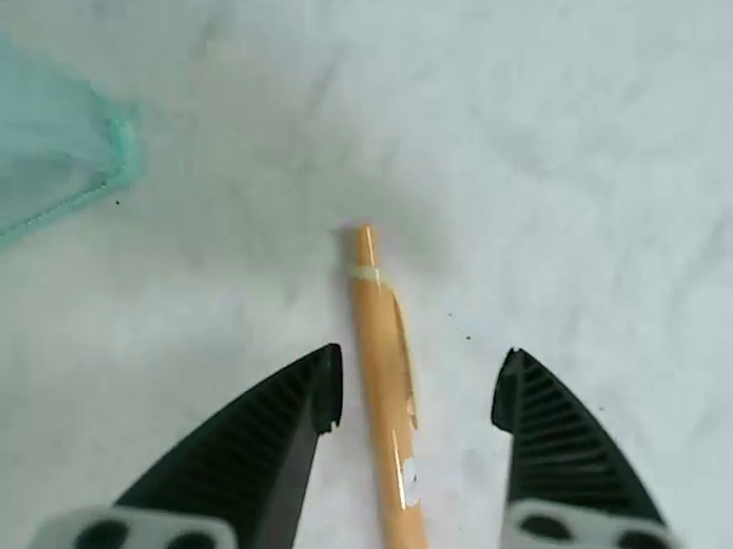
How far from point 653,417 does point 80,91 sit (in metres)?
0.209

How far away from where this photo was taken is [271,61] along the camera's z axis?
0.158 metres

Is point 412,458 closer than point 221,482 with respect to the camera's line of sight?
No

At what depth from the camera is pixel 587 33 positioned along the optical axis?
0.167m

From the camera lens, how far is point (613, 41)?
16.9 cm

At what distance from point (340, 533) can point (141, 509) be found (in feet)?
0.392

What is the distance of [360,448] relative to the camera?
0.183 meters

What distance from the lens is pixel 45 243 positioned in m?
0.165

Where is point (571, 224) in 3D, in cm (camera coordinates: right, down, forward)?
(6.7, -1.6, 17.7)

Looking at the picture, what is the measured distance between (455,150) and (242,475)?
0.381 ft

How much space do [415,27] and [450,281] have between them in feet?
0.253

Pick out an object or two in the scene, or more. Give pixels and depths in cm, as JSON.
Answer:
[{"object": "slim orange pen", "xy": [381, 349], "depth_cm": 17.1}, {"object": "table", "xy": [581, 129], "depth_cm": 17.2}]

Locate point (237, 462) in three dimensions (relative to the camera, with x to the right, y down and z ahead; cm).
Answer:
(-2.2, 3.2, 9.3)

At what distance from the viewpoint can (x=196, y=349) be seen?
0.173m

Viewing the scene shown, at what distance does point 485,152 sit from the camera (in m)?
0.170

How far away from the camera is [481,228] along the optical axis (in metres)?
0.175
